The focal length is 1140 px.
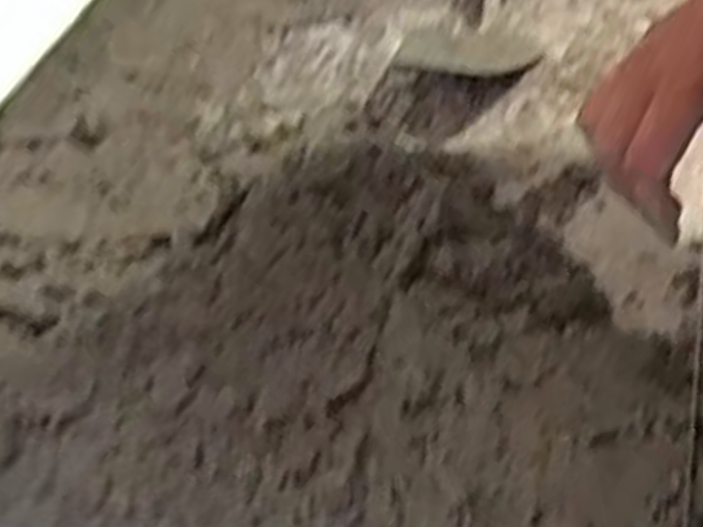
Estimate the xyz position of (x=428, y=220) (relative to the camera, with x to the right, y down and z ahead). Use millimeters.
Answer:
(39, -21, 566)

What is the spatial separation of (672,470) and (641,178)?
150 mm

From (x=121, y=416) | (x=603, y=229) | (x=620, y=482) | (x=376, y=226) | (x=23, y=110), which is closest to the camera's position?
(x=620, y=482)

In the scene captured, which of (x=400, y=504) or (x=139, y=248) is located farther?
(x=139, y=248)

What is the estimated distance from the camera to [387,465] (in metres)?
0.47

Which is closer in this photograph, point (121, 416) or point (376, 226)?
point (121, 416)

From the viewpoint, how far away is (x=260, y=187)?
1.971ft

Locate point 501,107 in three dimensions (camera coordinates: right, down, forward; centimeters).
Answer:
(9.8, -10.2, 74.5)

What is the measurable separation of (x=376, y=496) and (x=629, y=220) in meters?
0.27

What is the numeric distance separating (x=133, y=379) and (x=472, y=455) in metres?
0.15

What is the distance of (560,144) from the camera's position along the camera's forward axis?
0.71 metres

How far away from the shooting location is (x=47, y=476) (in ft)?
1.59

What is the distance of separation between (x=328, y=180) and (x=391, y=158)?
0.115 ft

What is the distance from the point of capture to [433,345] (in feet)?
1.68

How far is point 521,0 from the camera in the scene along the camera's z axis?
86.1cm

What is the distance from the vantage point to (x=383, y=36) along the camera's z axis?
820 mm

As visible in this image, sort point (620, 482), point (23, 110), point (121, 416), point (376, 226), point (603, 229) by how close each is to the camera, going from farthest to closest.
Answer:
1. point (23, 110)
2. point (603, 229)
3. point (376, 226)
4. point (121, 416)
5. point (620, 482)

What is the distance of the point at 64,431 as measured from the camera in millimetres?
501

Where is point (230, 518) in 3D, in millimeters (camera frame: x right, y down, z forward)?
(-46, 100, 457)

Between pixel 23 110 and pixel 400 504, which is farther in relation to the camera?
pixel 23 110

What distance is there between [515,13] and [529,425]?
434mm

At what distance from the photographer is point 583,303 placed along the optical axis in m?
0.55

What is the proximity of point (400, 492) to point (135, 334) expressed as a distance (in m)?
0.15
